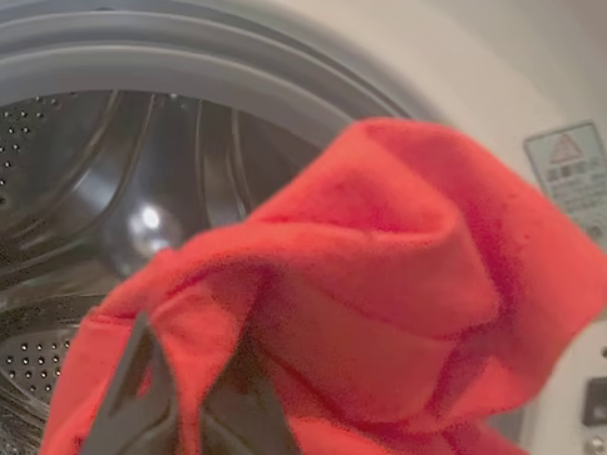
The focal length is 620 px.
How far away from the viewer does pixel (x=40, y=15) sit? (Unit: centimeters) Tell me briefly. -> 19.2 centimeters, roughly.
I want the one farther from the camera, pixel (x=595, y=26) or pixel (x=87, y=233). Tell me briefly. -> I think pixel (x=87, y=233).
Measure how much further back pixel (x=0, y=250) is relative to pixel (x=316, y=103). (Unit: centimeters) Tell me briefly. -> I'd say 32.0 centimeters.
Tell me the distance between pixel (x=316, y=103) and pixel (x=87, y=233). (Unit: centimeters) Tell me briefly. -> Just about 39.5 centimeters.
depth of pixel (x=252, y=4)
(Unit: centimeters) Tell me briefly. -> Its depth is about 20.4 centimeters.
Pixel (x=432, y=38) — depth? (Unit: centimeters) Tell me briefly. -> About 21.9 centimeters.
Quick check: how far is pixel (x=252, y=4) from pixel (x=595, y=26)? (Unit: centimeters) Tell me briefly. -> It comes to 11.3 centimeters.
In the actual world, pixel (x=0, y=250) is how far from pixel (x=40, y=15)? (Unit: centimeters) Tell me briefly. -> ~40.3 centimeters
